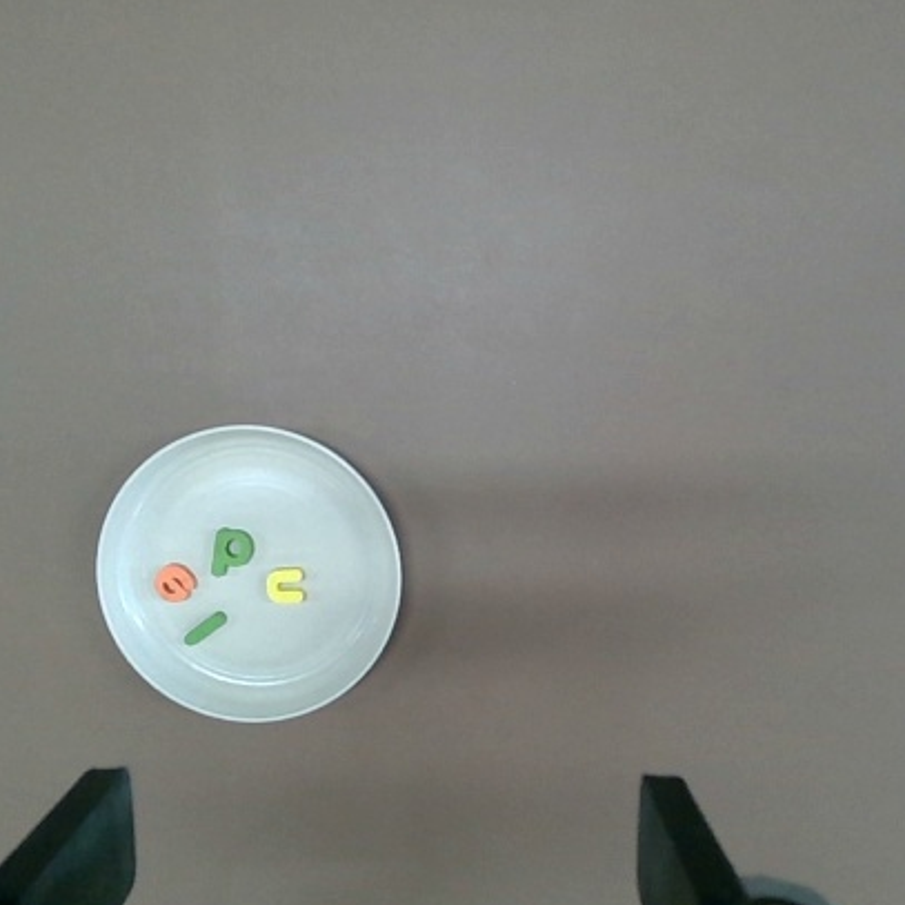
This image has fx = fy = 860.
For the fingers to line up with the plate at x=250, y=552, the hand should shift 119 millimetres left.
Counting only the direction the gripper points, the plate is ahead of the jaw tips by 411 millimetres.
